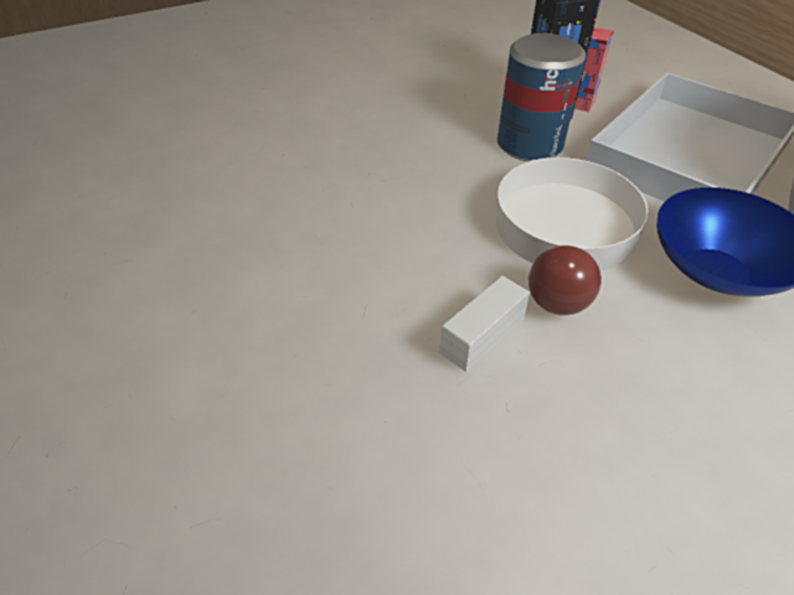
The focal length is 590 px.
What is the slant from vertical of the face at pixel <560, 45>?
90 degrees.

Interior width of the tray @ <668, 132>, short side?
14.7 cm.

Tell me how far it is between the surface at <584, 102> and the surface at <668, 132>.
10.0 cm.

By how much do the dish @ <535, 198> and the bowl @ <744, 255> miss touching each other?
1.0 cm.

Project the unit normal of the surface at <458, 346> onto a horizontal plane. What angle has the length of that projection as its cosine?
1 degree.

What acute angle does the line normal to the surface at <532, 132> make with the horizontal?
0 degrees.

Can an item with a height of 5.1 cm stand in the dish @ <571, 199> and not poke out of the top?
No.

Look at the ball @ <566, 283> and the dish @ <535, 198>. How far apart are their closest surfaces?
0.9 cm.

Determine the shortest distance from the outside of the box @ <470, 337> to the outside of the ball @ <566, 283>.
0.7 cm.

